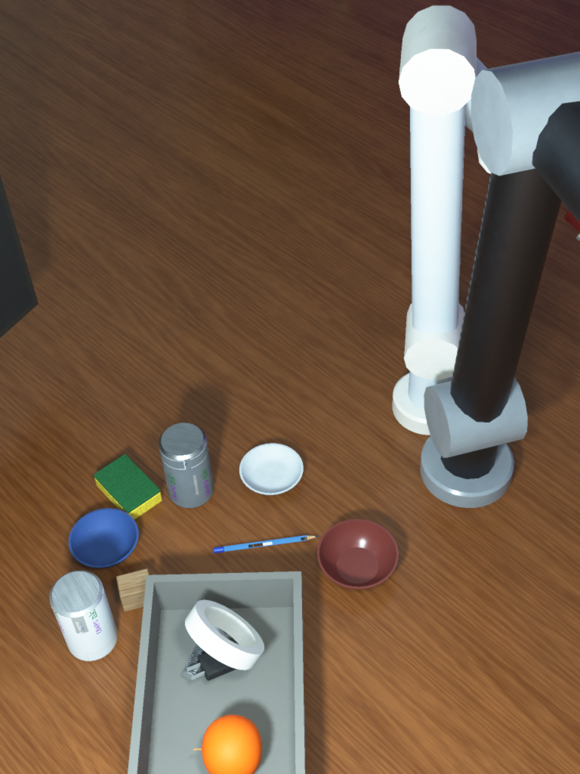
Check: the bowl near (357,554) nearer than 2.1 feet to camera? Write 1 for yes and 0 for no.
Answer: 0
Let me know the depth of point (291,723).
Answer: The camera's distance to point (291,723) comes out to 4.2 feet.
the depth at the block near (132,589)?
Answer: The block near (132,589) sits 4.5 feet from the camera.
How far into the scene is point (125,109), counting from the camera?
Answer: The image puts point (125,109) at a depth of 7.2 feet.
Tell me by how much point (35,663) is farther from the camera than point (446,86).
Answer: Subtracting the depth of point (446,86) from that of point (35,663) gives 0.7 feet.
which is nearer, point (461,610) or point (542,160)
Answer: Of point (461,610) and point (542,160), the camera is closer to point (542,160).
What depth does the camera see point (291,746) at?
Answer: The estimated depth of point (291,746) from the camera is 4.2 feet.
